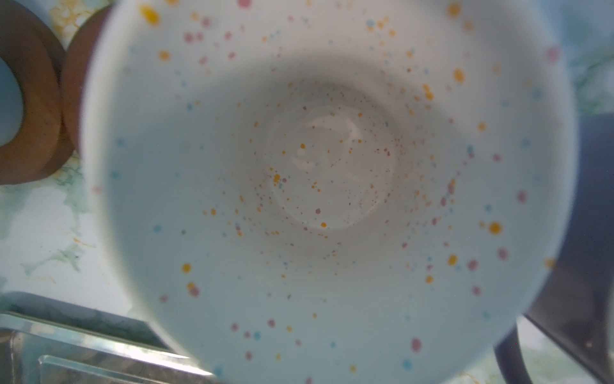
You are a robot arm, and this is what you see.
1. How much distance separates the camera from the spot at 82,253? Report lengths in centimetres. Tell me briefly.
Looking through the camera, the spot at 82,253 is about 15.5 centimetres away.
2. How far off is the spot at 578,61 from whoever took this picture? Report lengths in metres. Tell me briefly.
In camera coordinates, the spot at 578,61 has a depth of 0.123 metres.
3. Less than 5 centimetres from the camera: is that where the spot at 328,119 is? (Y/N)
N.
